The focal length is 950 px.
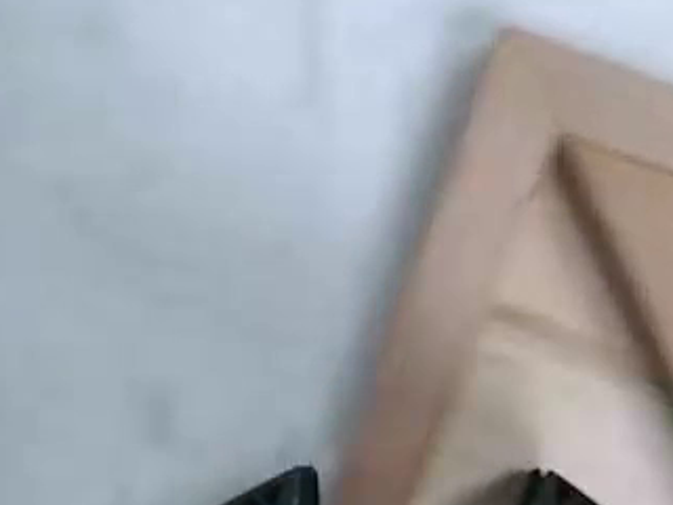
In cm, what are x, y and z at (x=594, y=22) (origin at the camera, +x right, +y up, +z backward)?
(3.0, 2.7, -11.4)

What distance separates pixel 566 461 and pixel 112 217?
2.61 inches

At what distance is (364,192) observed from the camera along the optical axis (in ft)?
0.389

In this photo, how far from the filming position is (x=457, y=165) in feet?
0.376

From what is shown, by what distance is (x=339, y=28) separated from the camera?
118mm

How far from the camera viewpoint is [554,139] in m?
0.112

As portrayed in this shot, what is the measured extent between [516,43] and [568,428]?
48mm

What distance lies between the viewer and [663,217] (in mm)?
113

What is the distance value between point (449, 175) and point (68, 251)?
5.0 centimetres

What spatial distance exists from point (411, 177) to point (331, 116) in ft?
0.041

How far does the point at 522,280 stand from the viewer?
0.117 meters

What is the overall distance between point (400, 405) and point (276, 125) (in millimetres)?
38

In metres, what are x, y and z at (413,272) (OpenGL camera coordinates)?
(0.010, -0.002, -0.118)

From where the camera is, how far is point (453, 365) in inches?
4.67

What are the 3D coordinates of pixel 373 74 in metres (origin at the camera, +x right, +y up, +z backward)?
(0.005, 0.021, -0.117)

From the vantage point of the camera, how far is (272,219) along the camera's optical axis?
121 mm

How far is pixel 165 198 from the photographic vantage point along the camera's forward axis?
4.83 inches

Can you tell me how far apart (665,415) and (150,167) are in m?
0.072
